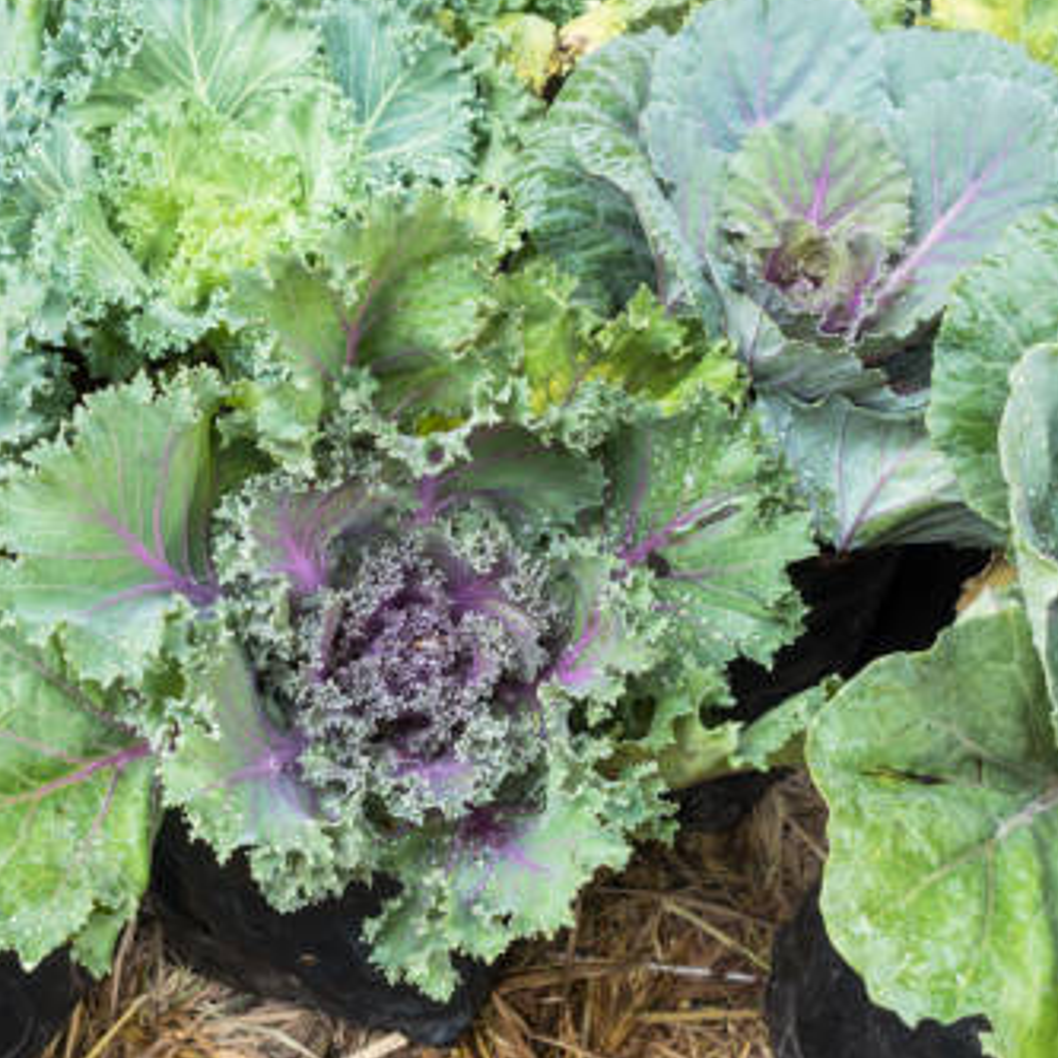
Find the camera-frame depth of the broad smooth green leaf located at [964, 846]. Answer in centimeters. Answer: 66
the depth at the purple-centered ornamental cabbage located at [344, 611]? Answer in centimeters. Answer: 71
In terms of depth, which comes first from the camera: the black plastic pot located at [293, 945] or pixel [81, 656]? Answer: pixel [81, 656]
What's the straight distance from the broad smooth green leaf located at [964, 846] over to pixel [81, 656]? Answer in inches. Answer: 11
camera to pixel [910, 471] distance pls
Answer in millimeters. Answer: 745
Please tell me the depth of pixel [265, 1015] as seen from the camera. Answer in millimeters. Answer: 937
